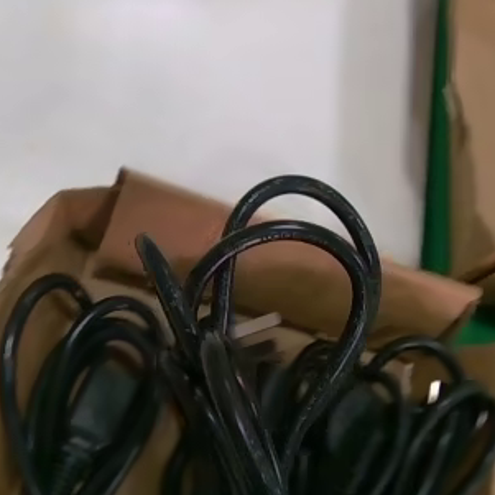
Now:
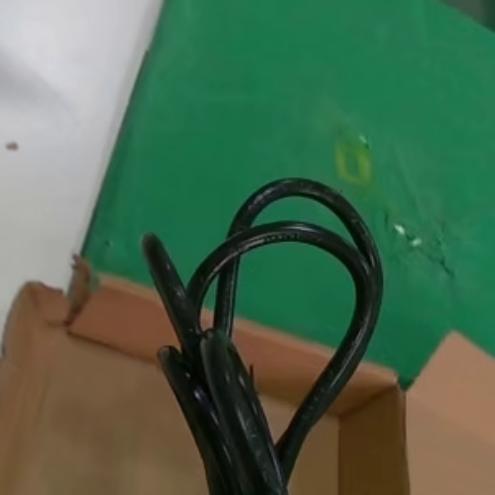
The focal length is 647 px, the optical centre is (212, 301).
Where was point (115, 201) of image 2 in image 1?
out of view
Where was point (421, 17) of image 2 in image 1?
out of view
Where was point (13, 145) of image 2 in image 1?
out of view
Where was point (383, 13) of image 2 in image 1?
out of view
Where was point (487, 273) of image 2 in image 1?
out of view
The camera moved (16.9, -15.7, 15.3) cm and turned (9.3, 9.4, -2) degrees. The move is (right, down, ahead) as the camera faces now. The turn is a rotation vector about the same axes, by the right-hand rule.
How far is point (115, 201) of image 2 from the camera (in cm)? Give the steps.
Same point in image 1: out of view, so can't triangulate
Estimated depth ≈ 38.1 cm
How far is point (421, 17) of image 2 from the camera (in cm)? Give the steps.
Same point in image 1: out of view, so can't triangulate
Estimated depth ≈ 65.1 cm
